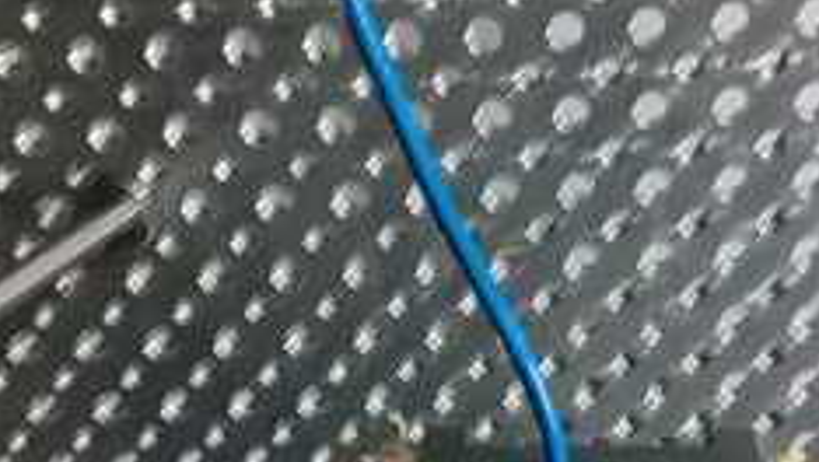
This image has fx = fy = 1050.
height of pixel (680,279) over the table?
0.0 centimetres.

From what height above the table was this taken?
26.5 centimetres.

